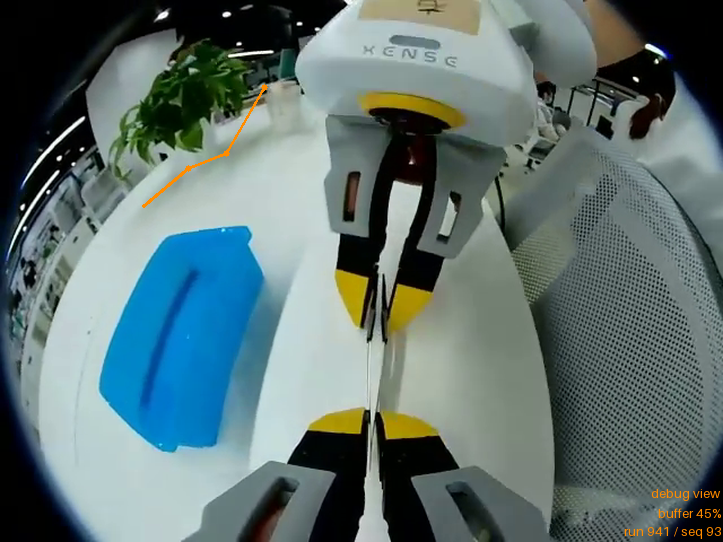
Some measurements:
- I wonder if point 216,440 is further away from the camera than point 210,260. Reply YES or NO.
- NO
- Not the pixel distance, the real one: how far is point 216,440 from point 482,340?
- Best guess: 21.1 cm.
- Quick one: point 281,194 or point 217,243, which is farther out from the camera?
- Point 281,194 is the farther one.
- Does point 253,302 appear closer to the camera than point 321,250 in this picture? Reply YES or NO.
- YES
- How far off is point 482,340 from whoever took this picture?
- Point 482,340 sits about 16.3 cm away.
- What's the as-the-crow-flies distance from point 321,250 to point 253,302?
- About 7.9 cm apart.
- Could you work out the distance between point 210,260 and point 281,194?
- They're about 13.9 cm apart.
